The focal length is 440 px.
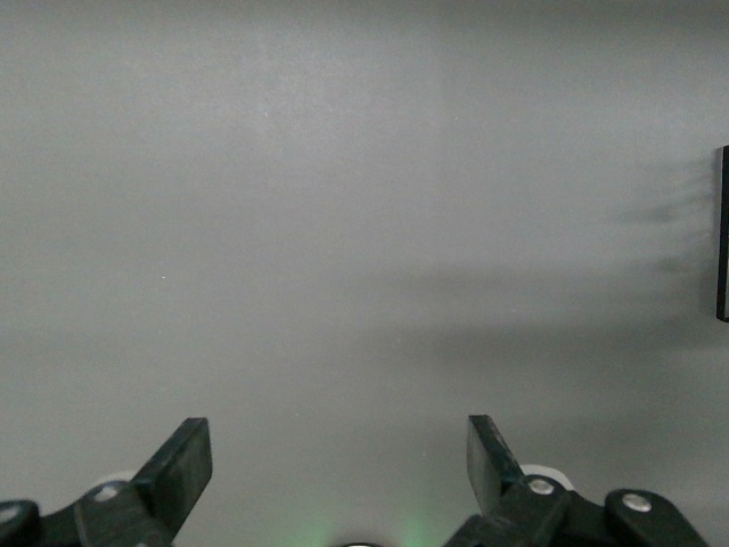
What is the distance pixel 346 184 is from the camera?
549 millimetres

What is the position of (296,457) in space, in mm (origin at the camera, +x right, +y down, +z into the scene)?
(-104, 262, 644)

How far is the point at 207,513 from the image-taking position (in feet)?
2.193

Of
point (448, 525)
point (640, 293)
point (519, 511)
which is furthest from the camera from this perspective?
point (448, 525)

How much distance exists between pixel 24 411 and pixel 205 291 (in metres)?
0.334

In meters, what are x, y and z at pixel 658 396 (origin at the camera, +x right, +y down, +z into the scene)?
(0.406, 0.164, 0.611)

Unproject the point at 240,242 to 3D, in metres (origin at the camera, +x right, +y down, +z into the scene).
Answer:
(-0.164, -0.047, 0.569)

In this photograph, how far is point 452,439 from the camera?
0.632 metres

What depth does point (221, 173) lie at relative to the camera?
1.800ft

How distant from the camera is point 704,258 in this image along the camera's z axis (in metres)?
0.564

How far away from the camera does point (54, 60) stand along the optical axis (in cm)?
52.1

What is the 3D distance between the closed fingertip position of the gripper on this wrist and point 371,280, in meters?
0.419

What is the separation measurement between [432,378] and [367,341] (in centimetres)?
10.5

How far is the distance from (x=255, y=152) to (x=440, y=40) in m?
0.255

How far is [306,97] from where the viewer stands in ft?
1.725

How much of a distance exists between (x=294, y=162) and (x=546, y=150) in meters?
0.309

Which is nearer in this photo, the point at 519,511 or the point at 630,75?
the point at 519,511

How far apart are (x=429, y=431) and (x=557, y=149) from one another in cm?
41.2

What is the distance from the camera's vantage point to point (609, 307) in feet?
1.910

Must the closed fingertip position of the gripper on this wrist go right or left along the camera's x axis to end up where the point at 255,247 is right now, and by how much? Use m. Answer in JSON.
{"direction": "left", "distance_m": 0.135}

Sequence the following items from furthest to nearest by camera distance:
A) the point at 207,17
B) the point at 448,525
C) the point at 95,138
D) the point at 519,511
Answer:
1. the point at 448,525
2. the point at 95,138
3. the point at 207,17
4. the point at 519,511

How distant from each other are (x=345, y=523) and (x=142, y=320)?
42.3 cm

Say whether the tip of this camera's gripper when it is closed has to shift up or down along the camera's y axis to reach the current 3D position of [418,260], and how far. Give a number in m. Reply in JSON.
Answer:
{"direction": "up", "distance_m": 0.085}

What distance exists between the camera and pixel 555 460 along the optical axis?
63.7 cm

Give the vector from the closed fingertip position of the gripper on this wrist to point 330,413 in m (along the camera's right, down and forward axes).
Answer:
(-0.042, 0.129, 0.461)

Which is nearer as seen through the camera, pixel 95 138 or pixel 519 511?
pixel 519 511

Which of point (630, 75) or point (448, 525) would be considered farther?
point (448, 525)
